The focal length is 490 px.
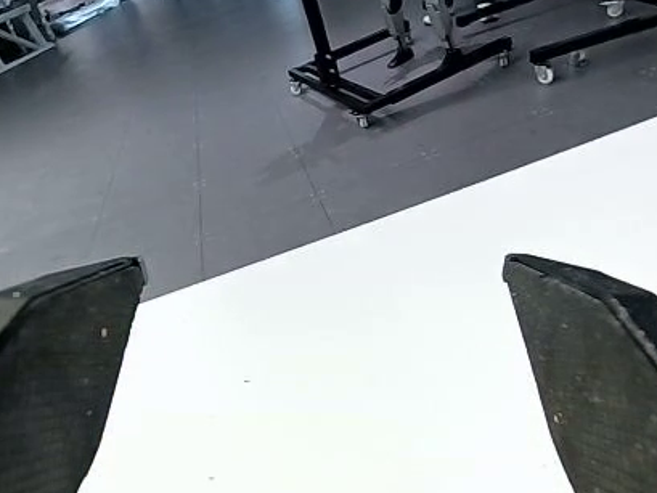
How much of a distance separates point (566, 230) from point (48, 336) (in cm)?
36.5

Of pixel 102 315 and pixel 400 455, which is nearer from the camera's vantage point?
pixel 102 315

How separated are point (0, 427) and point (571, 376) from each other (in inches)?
3.30

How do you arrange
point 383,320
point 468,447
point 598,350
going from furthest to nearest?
1. point 383,320
2. point 468,447
3. point 598,350

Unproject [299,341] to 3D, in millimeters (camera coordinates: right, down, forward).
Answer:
(-20, 67, 345)

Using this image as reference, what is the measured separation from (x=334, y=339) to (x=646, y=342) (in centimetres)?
28.3

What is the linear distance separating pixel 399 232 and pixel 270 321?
0.435ft

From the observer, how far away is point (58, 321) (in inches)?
2.95

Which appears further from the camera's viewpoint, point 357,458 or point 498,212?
point 498,212

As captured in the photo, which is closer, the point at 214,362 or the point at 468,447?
the point at 468,447

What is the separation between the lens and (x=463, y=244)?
38.0cm

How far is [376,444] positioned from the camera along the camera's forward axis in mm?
273

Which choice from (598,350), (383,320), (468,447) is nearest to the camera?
(598,350)

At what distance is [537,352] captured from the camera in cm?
9.3

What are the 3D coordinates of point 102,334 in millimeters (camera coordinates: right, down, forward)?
(-41, 16, 87)

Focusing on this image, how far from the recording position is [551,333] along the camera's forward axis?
0.086 meters

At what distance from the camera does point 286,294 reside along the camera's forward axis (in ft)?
1.267

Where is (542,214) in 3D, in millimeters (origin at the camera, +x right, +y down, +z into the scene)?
(166, -25, 385)

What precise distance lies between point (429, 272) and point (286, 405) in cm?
14.3

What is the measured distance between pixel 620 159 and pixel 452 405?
0.272 meters

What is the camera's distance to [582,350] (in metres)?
0.074

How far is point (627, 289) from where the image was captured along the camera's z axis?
0.229 ft

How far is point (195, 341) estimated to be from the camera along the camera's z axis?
1.216 ft
